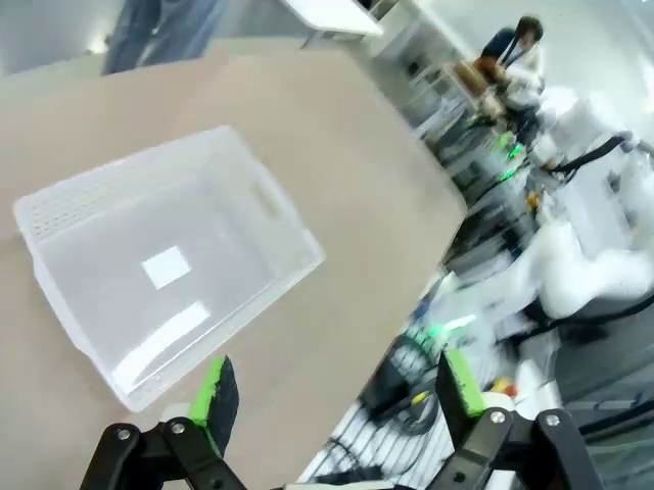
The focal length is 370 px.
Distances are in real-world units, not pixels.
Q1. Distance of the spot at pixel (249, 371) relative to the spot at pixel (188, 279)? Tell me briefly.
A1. ~12.7 centimetres

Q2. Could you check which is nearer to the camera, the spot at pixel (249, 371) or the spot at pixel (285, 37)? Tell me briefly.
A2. That would be the spot at pixel (249, 371).

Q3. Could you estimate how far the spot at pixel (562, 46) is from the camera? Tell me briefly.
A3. About 356.1 centimetres from the camera.

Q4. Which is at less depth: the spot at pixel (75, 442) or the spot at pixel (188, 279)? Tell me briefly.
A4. The spot at pixel (75, 442) is nearer.

